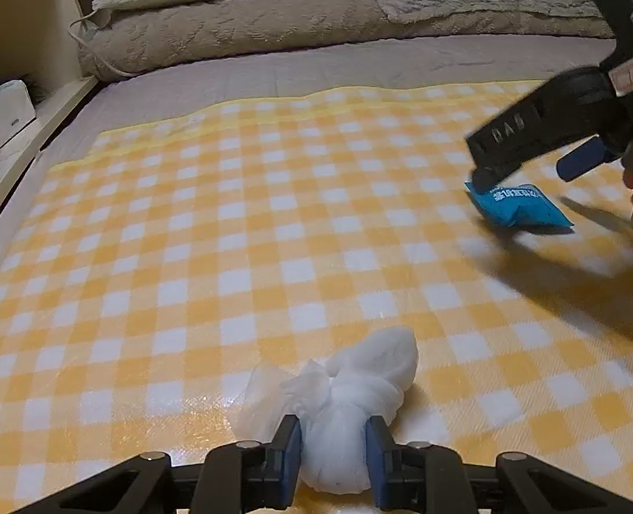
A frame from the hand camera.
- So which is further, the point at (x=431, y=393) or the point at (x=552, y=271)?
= point at (x=552, y=271)
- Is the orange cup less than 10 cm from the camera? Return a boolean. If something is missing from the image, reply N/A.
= N/A
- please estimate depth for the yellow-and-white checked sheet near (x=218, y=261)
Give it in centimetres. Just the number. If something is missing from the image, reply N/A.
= 27.9
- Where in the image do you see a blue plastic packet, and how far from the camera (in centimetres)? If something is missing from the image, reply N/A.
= (x=519, y=205), 28.6 cm
